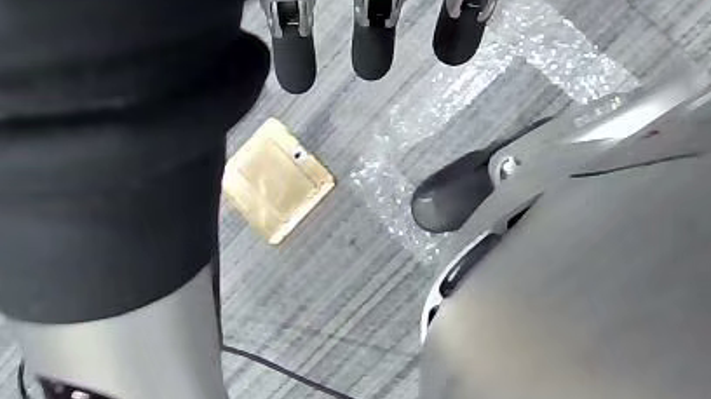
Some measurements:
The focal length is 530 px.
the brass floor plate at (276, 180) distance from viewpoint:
63.2 cm.
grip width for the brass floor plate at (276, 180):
11.3 cm.
